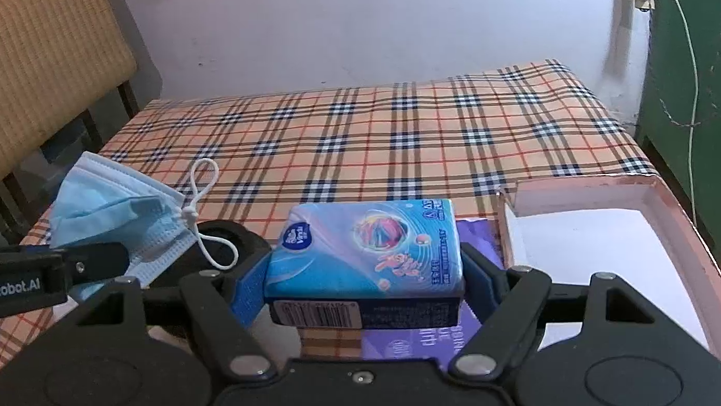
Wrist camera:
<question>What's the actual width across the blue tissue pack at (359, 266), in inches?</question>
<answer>I'd estimate 2.5 inches.</answer>
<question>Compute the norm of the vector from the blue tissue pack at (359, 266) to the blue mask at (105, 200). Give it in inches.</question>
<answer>It comes to 5.7 inches.</answer>
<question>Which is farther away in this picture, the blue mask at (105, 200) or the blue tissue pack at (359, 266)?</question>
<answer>That would be the blue mask.</answer>
